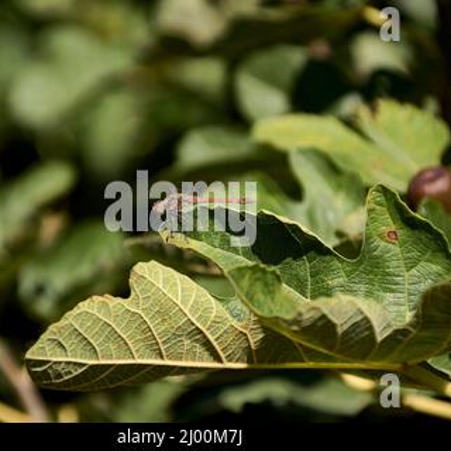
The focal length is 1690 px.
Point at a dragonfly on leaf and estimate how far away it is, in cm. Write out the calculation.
Pixel: (186, 209)
Edge pixels: (158, 216), (252, 200)
Size in pixels = sqrt((252 - 158)^2 + (216 - 200)^2) = 95 px
True size: about 3.7 cm
Depth = focal length * true size / size in pixels = 1690 * 3.7 / 95 = 65.8 cm
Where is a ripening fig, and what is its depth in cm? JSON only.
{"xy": [436, 189], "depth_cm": 74.6}
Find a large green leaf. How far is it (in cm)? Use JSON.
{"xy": [285, 298], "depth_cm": 60.2}
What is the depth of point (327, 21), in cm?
86.5
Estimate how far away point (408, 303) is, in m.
0.639
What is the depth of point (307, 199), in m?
0.787
